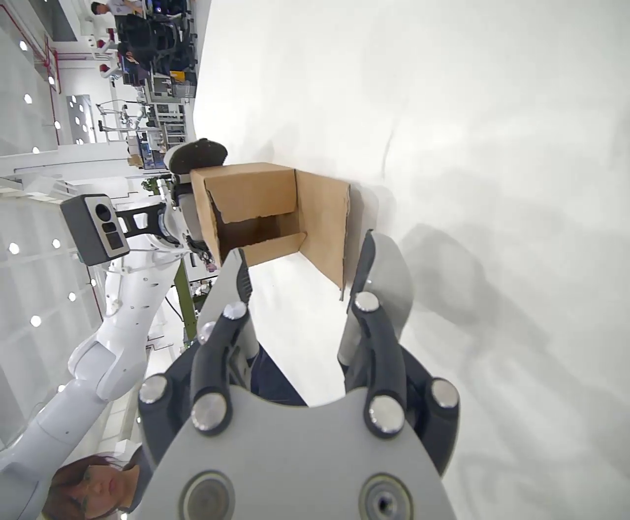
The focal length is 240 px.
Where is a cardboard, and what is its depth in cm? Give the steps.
Pixel: (272, 211)
Opposite edges: (261, 262), (280, 166)
Apparent size = sqrt((280 - 261)**2 + (262 - 166)**2) = 98 px
True size ~ 8.4 cm
Distance from the camera = focal length * true size / apparent size = 240 * 8.4 / 98 = 20.6 cm
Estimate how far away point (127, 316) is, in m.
0.385
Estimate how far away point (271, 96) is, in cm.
22.3
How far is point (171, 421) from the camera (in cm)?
6.1
